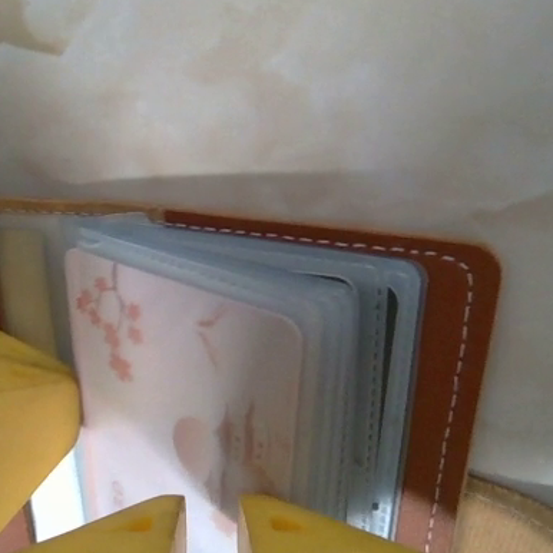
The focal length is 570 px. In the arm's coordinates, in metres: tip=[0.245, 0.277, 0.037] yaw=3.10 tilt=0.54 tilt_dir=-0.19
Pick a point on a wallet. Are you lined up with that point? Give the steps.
Wallet: pixel (300, 363)
Spot straight below the gripper: (237, 491)
Offset right in the picture ≈ 0.010 m
Offset up in the picture ≈ 0.027 m
Picture right, in the arm's axes = (cos(yaw), sin(yaw)) = (cos(3.10), sin(3.10)) = (-0.999, 0.042)
Picture up, in the arm's axes = (-sin(yaw), cos(yaw)) = (-0.042, -0.999)
Move = offset right * picture right + offset up * picture up = 0.010 * (-0.999, 0.042) + 0.027 * (-0.042, -0.999) = (-0.011, -0.027) m
Goal = tip + move = (0.245, 0.277) + (-0.011, -0.027) = (0.234, 0.250) m
Length of the move = sqrt((-0.011)^2 + (-0.027)^2) = 0.029 m
Lined up (within 0.02 m)? 0.029 >= 0.02, so no
